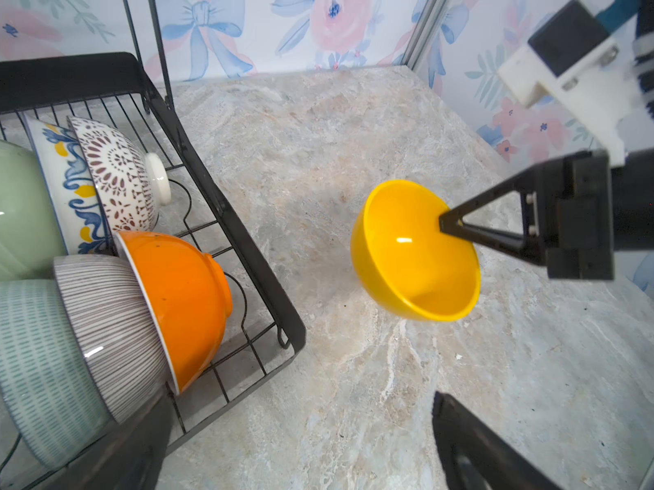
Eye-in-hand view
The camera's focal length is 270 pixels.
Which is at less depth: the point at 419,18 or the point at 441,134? The point at 441,134
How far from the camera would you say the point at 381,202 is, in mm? ~237 millimetres
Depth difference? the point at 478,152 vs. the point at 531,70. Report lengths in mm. ~340 millimetres
